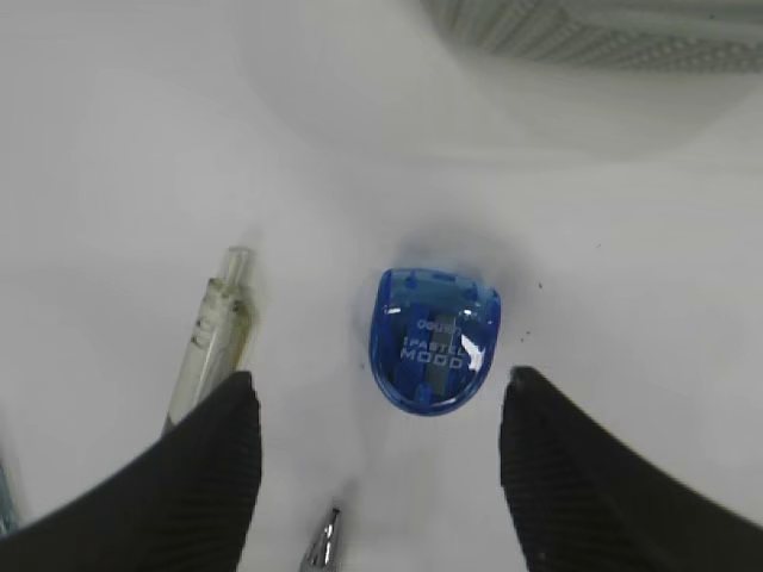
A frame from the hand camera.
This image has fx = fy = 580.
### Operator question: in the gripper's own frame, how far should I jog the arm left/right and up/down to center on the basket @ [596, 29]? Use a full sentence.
It's 0.040 meters to the right and 0.068 meters up in the gripper's frame.

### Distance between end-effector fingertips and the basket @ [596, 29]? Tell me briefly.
Close to 0.080 meters.

